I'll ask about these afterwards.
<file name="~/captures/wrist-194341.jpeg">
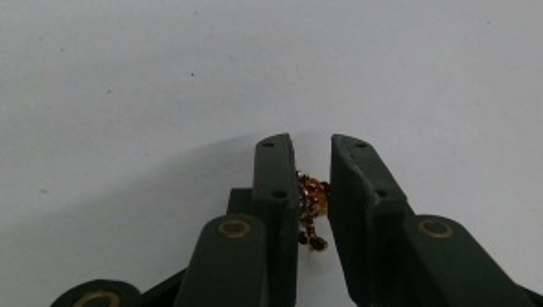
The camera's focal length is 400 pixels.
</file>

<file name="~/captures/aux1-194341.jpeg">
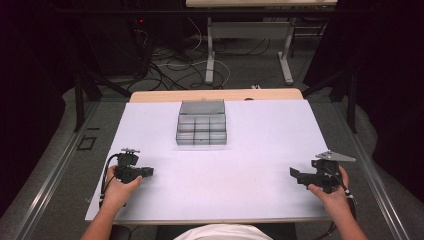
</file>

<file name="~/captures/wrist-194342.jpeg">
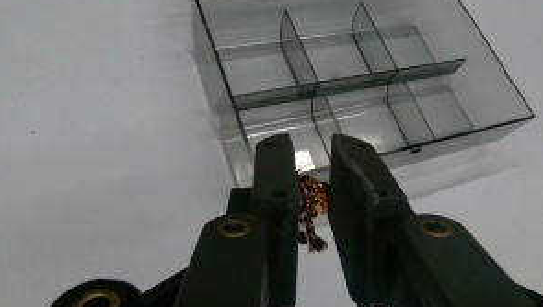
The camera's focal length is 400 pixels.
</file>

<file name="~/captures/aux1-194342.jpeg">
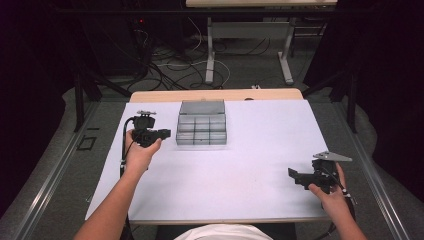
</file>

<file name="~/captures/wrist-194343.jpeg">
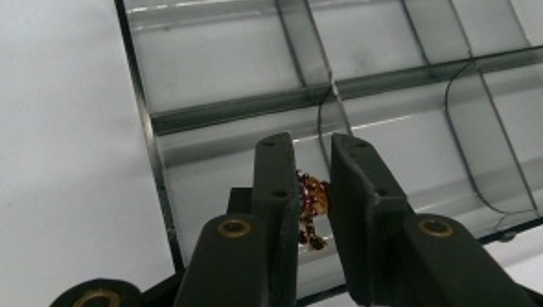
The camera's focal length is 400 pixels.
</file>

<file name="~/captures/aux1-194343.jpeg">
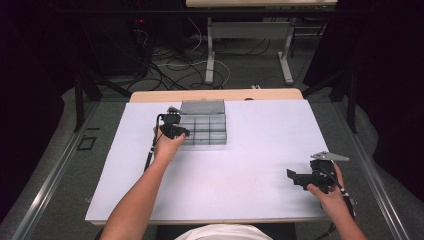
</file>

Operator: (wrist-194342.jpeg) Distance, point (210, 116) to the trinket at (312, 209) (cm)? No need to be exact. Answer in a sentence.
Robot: My estimate is 16 cm.
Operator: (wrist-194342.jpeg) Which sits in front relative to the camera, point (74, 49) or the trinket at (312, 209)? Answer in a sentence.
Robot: The trinket at (312, 209) sits closer.
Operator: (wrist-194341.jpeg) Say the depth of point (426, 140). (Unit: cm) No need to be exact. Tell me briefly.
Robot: Maybe 14 cm.
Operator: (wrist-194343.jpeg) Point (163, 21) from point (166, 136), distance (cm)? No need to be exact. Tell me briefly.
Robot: About 5 cm, straight-line.
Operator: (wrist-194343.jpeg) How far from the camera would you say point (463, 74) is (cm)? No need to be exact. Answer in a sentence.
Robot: Point (463, 74) sits about 15 cm away.
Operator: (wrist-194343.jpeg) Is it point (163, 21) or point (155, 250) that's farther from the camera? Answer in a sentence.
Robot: The farther one is point (163, 21).
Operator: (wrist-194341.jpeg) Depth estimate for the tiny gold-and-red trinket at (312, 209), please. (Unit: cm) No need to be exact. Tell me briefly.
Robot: 10 cm, roughly.
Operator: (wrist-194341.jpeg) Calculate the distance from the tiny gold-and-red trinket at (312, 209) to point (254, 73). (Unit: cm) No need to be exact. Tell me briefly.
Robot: approx 5 cm
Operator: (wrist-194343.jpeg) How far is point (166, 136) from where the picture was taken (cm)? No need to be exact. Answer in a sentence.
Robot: It's about 14 cm away.
